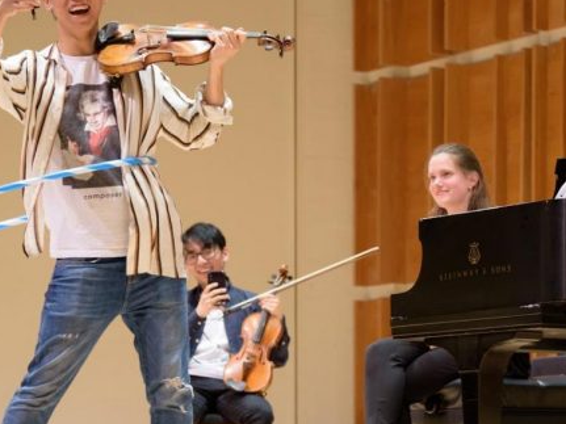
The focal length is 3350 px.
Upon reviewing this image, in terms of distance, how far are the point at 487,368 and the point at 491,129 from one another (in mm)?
7338

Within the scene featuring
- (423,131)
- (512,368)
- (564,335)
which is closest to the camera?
(564,335)

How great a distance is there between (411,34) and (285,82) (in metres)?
0.80

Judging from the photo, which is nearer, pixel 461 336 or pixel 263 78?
pixel 461 336

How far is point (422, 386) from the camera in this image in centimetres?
1078

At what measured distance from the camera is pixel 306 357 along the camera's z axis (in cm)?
1684

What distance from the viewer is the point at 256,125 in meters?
17.1

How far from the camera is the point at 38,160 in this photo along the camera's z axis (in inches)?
334

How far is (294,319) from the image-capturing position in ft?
55.2

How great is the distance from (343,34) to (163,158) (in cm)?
112

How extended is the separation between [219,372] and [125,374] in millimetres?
3968

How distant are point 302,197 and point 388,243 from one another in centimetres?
63

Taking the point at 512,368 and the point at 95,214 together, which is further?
the point at 512,368

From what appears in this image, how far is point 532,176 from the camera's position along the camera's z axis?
1514cm

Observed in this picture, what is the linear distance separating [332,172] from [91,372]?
1621 mm

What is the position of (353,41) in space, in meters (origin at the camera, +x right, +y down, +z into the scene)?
(0.36, -0.87, 17.14)

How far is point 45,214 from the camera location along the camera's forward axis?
850 cm

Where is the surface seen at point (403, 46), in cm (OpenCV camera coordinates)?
(60, -83, 1675)

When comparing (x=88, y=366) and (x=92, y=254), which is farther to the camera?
(x=88, y=366)

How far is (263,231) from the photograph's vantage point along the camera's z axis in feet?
55.5

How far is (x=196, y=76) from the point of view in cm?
1711

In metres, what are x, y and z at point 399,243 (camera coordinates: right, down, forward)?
(0.58, 0.16, 16.56)

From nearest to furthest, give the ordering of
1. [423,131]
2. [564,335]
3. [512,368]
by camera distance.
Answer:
[564,335] → [512,368] → [423,131]
